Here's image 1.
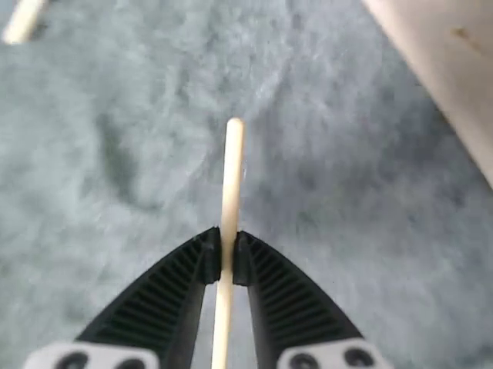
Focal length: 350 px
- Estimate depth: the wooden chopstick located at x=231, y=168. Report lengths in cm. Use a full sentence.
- Measured from the camera, the wooden chopstick located at x=231, y=168 is 11.9 cm away.
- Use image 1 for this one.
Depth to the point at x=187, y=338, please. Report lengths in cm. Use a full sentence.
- The point at x=187, y=338 sits 8.8 cm from the camera.
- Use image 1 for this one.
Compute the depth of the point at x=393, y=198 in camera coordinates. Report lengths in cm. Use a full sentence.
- The point at x=393, y=198 lies at roughly 14.1 cm from the camera.
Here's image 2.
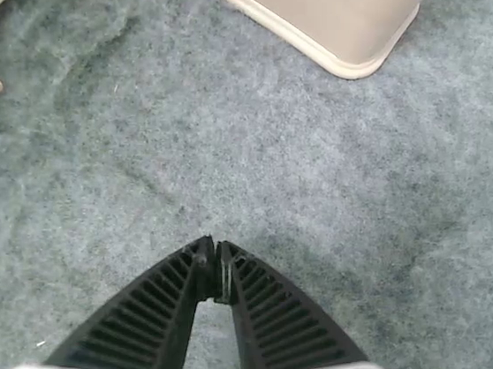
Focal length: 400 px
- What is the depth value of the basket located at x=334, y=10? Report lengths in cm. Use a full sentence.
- The basket located at x=334, y=10 has a depth from the camera of 16.4 cm.
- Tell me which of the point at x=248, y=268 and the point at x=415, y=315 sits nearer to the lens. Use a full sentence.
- The nearer to the camera, of the point at x=248, y=268 and the point at x=415, y=315, is the point at x=248, y=268.
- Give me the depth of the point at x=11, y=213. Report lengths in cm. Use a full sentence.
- The point at x=11, y=213 lies at roughly 15.1 cm from the camera.
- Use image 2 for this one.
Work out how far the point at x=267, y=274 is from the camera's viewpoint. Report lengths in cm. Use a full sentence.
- The z-distance from the camera to the point at x=267, y=274 is 11.1 cm.
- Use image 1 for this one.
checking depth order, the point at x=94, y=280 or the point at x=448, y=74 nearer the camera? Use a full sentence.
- Of the point at x=94, y=280 and the point at x=448, y=74, the shallower in depth is the point at x=448, y=74.
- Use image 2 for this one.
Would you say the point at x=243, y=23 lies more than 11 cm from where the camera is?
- Yes.
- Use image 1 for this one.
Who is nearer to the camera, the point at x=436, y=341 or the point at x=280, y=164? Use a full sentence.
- Looking at the point at x=436, y=341 and the point at x=280, y=164, what sits nearer the lens is the point at x=280, y=164.
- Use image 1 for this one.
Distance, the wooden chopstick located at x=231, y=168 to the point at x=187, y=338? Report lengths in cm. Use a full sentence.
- Measured point to point, the wooden chopstick located at x=231, y=168 and the point at x=187, y=338 are 5.5 cm apart.
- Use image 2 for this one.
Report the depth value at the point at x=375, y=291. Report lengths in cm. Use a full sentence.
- Looking through the camera, the point at x=375, y=291 is about 16.0 cm away.
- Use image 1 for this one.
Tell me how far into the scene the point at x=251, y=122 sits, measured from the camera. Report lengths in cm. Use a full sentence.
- The point at x=251, y=122 appears at a camera distance of 12.9 cm.
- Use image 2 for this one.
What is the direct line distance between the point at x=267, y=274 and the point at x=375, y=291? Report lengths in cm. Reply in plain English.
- Straight-line distance, the point at x=267, y=274 to the point at x=375, y=291: 7.0 cm.
